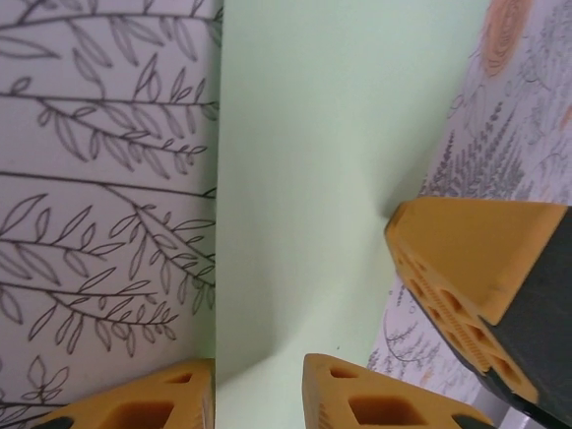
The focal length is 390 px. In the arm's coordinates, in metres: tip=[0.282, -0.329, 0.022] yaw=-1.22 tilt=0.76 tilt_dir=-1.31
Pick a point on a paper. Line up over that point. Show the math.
Paper: at (317, 142)
Where the gripper would land: (232, 351)
Gap right in the picture ≈ 0.030 m
Gap up in the picture ≈ 0.049 m
Picture right, in the arm's axes = (cos(yaw), sin(yaw)) = (cos(-1.22), sin(-1.22)) = (0.344, -0.939)
Picture up, in the arm's axes = (-sin(yaw), cos(yaw)) = (0.939, 0.344)
Move = gap right · picture right + gap up · picture up = 0.030 · (0.344, -0.939) + 0.049 · (0.939, 0.344) = (0.056, -0.011) m
Goal = tip + move = (0.282, -0.329) + (0.056, -0.011) = (0.338, -0.340) m
Length of the move = √(0.056² + (-0.011)²) = 0.057 m
Lined up to begin with (within 0.02 m)? 0.057 ≥ 0.02, so no
